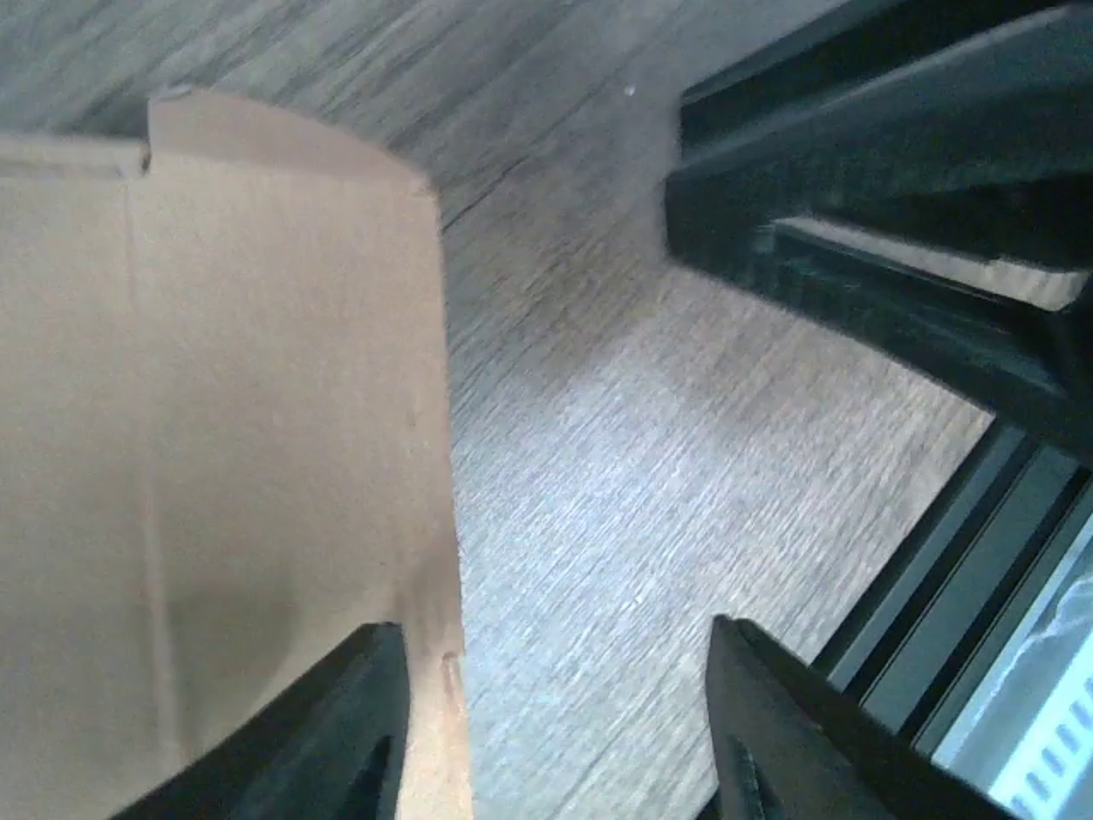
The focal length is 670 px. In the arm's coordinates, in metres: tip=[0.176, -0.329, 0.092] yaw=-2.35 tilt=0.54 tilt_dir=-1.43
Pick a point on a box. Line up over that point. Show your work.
Box: at (226, 470)
Going straight down, the gripper lands at: (447, 545)
Gap right in the picture: about -0.046 m
Gap up in the picture: about 0.026 m
Picture right, in the arm's axes = (cos(yaw), sin(yaw)) = (cos(-2.35), sin(-2.35)) = (-0.703, -0.711)
Picture up, in the arm's axes = (-sin(yaw), cos(yaw)) = (0.711, -0.703)
Move = gap right * picture right + gap up * picture up = -0.046 * (-0.703, -0.711) + 0.026 * (0.711, -0.703) = (0.051, 0.014) m
Goal = tip + move = (0.176, -0.329) + (0.051, 0.014) = (0.227, -0.315) m
Distance to move = sqrt(0.051^2 + 0.014^2) = 0.053 m
Lined up already (within 0.02 m)? 0.053 >= 0.02, so no
